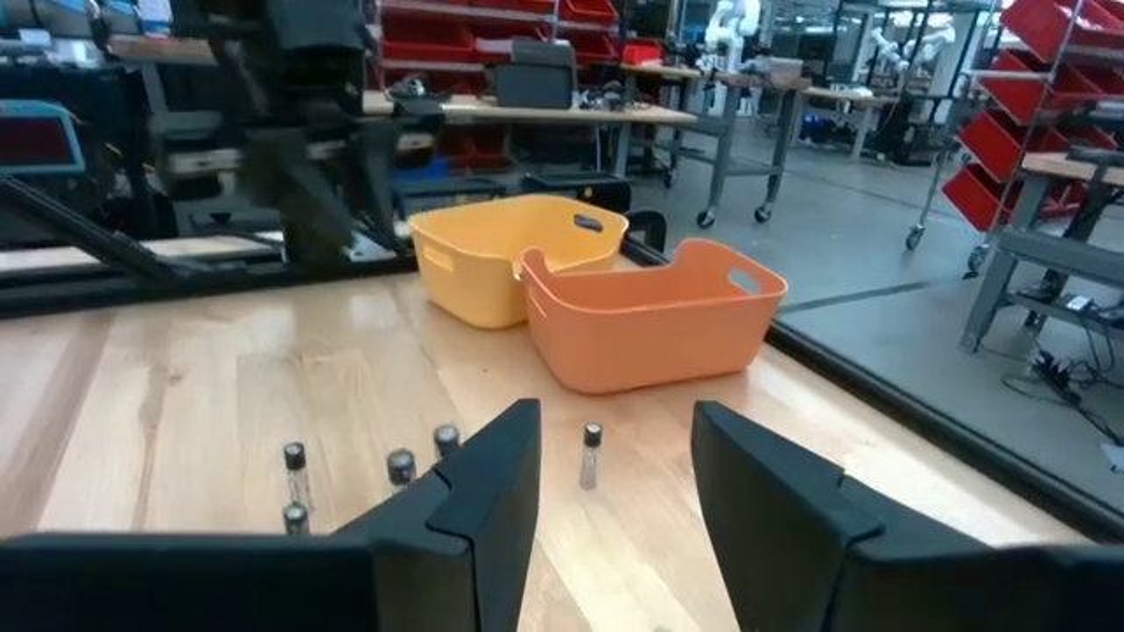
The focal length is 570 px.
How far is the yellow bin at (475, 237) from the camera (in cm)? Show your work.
Real size ≈ 20.2 cm
Opposite edges: (422, 276), (619, 243)
Size in pixels = √((619 − 422)² + (276 − 243)²) = 200 px
Depth = focal length × real size ÷ size in pixels = 570 × 20.2 ÷ 200 = 57.6 cm
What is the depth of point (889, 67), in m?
5.380
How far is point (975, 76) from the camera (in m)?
3.274
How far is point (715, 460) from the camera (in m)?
0.093
